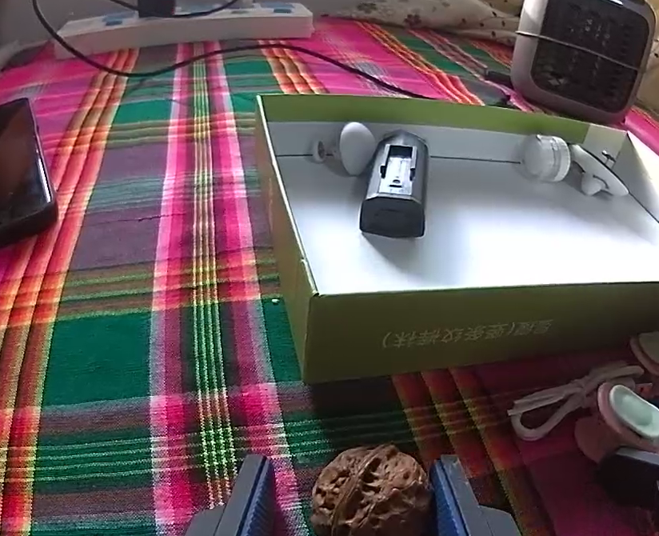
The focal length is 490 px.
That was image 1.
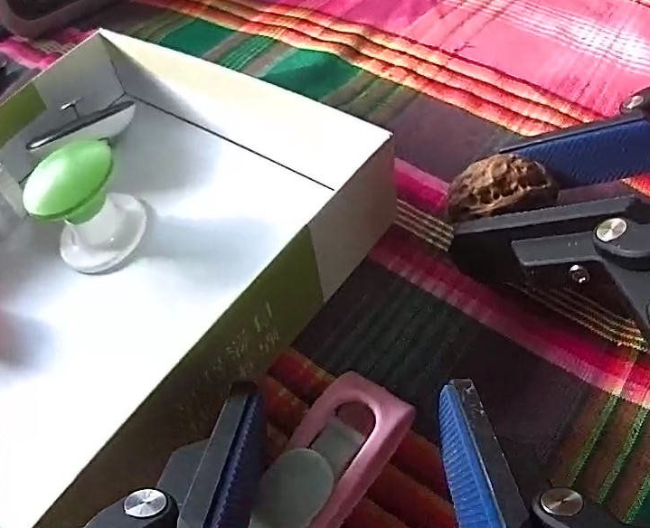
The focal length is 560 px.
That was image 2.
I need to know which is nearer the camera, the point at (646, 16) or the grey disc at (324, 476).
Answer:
The grey disc at (324, 476).
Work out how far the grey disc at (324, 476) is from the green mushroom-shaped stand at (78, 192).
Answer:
0.107 m.
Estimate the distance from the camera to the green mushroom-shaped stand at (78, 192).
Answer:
0.153 m.
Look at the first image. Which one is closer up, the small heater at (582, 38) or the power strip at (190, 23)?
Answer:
The small heater.
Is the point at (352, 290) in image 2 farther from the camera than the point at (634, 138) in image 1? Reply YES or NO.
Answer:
NO.
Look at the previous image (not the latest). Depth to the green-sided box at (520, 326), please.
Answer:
0.144 m.
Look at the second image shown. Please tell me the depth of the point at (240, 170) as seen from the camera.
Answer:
0.191 m.
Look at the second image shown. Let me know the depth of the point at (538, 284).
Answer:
0.125 m.
